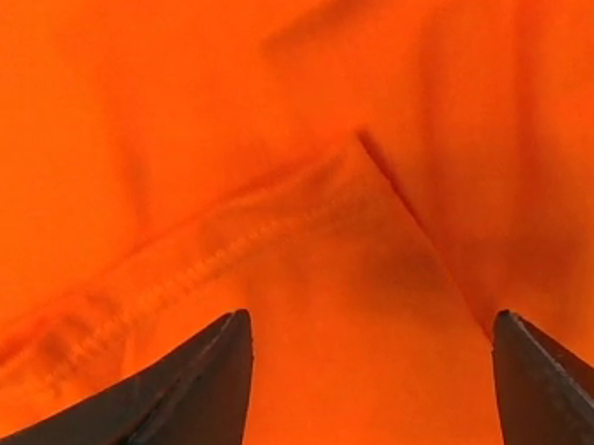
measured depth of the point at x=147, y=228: 19.9 cm
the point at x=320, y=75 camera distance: 17.7 cm
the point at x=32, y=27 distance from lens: 18.9 cm
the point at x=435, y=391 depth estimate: 19.5 cm
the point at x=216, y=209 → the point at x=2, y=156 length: 6.1 cm
